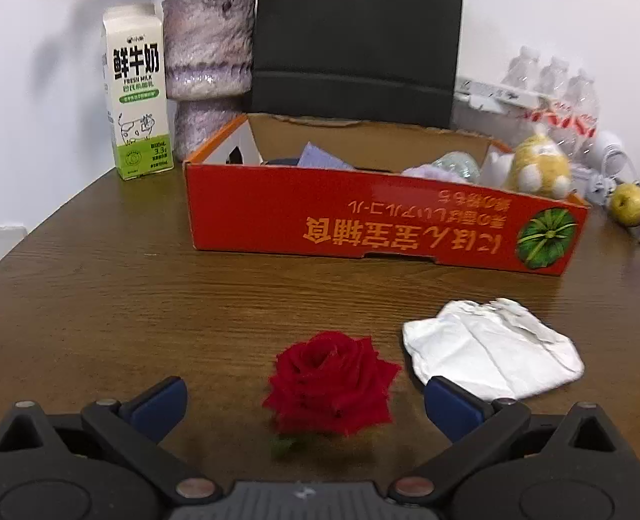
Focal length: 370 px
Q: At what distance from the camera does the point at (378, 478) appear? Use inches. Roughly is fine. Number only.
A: 5
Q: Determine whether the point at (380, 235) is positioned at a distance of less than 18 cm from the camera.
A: no
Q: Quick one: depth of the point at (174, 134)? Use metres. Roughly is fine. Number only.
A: 0.48
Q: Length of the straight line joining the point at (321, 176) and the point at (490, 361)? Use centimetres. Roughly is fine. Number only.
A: 16
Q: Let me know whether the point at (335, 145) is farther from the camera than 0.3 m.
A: yes
